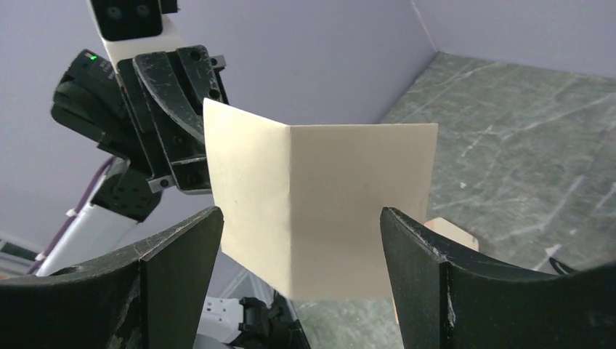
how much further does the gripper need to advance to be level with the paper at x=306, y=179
0.012 meters
